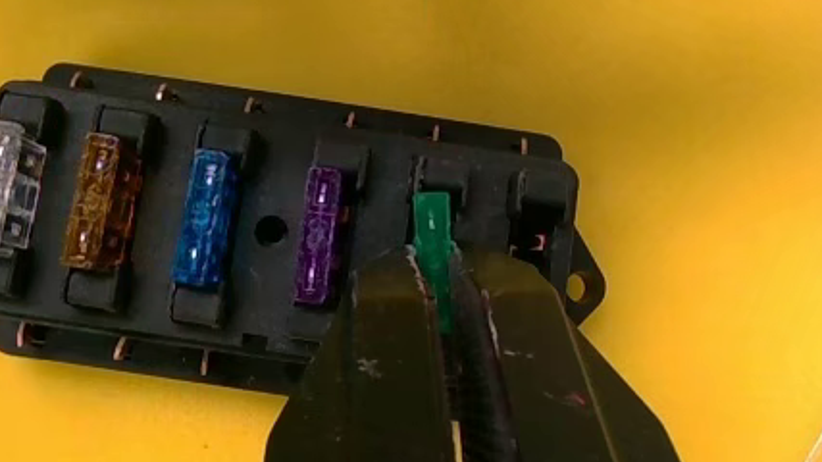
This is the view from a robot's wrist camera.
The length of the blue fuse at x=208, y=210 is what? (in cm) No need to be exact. 2 cm
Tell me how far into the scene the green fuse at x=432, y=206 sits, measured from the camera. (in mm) 109 mm
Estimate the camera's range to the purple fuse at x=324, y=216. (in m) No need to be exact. 0.12 m
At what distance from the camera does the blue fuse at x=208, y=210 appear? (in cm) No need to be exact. 12 cm
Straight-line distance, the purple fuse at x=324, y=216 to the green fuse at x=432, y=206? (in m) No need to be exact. 0.02 m
